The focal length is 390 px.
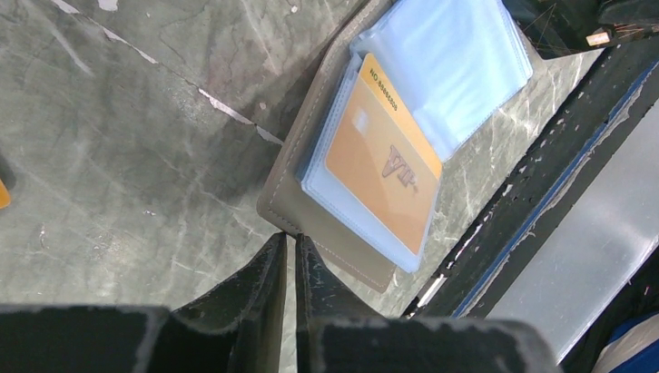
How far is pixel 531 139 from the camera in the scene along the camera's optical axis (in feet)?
0.914

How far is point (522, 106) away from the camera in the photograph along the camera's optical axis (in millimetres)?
254

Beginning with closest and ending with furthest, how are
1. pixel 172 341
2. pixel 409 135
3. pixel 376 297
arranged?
pixel 172 341
pixel 409 135
pixel 376 297

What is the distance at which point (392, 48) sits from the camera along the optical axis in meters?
0.163

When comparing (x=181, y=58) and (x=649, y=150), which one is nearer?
(x=181, y=58)

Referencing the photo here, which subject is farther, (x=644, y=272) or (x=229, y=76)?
(x=644, y=272)

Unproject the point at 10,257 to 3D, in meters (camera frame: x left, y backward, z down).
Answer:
(0.107, -0.123, 0.024)

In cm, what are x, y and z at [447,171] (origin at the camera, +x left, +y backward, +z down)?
(-7.1, -24.1, -0.9)

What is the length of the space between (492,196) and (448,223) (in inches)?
1.72

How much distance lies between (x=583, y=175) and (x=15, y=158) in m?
0.388

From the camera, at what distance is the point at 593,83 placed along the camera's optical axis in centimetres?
29.1

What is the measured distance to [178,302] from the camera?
6.74 inches

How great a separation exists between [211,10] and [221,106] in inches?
1.28

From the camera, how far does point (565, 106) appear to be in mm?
288

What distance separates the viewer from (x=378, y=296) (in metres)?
0.263

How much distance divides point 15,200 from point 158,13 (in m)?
0.074

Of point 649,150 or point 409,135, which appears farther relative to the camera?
point 649,150

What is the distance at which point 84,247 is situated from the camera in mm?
136

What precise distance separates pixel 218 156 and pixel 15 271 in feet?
0.262

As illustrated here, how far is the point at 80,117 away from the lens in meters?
0.118

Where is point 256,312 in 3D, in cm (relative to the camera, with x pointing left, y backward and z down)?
(1.4, -7.4, 2.4)

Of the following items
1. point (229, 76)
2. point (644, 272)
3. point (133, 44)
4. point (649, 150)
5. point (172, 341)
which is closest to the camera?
point (172, 341)

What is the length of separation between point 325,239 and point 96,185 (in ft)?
0.291
